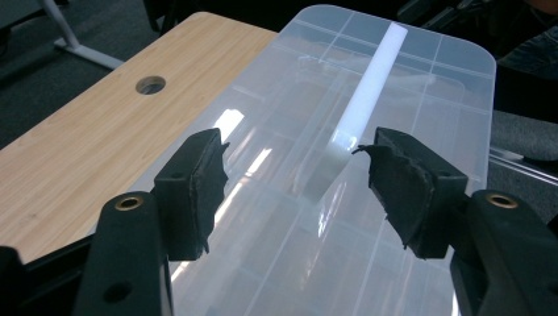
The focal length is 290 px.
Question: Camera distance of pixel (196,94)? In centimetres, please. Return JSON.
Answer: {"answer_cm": 47.3}

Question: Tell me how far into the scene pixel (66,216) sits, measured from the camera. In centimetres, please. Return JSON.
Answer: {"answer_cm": 34.0}

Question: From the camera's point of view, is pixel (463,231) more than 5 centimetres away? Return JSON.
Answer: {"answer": true}

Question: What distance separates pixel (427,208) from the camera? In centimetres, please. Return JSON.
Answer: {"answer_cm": 8.0}

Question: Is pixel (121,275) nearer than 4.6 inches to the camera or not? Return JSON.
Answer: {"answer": true}

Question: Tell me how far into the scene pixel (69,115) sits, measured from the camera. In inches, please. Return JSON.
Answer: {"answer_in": 17.3}

